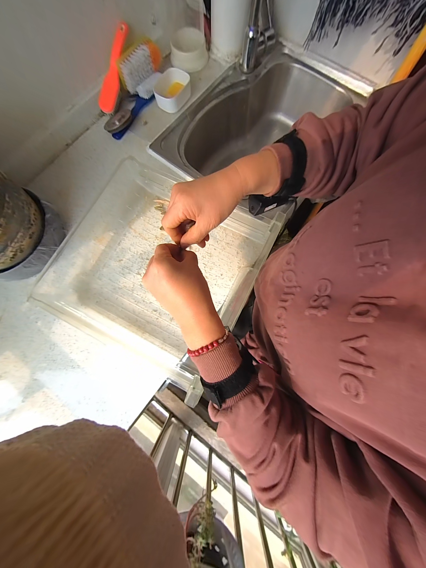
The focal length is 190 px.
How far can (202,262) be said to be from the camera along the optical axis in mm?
453

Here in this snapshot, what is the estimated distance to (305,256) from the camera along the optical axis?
8.95 inches

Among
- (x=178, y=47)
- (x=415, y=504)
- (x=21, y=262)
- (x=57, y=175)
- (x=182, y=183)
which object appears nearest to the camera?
(x=415, y=504)

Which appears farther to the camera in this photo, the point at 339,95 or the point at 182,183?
the point at 339,95

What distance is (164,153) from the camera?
1.642ft

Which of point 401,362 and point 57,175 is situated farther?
point 57,175

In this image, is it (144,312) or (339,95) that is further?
(339,95)

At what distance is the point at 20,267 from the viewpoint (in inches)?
15.82

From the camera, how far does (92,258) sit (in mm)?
454

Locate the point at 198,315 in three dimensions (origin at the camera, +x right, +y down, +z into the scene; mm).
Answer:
(-16, 36, 215)

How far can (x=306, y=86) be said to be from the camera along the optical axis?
58.8 cm

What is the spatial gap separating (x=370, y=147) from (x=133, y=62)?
1.984 feet

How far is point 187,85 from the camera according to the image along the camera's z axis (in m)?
0.50

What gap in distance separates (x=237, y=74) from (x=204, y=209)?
61.3cm

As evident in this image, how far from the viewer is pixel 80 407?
1.280ft

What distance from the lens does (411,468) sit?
12.4cm

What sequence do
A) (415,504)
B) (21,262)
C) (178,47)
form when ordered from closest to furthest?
(415,504) < (21,262) < (178,47)

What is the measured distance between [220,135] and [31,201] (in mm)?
565

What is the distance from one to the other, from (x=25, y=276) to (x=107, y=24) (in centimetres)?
61.8

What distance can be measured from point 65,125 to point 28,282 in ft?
1.37

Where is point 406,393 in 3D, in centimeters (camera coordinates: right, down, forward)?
(12.4, 7.0, 12.0)

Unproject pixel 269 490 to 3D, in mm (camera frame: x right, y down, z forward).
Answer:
(55, 203, 185)

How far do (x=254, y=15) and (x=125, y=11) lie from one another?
1.019ft
